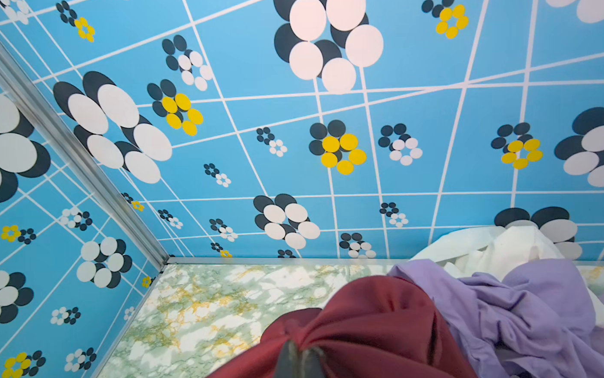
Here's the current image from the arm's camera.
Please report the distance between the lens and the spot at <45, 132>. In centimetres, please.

64.6 cm or so.

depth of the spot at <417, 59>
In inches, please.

About 16.9 in from the camera.

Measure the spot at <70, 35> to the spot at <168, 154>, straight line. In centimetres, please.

It's about 26.6 cm.

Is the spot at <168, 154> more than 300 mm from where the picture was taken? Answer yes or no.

yes

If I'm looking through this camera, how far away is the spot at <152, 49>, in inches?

20.2 in or so.

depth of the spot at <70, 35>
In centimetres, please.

I'd say 53.0 cm.

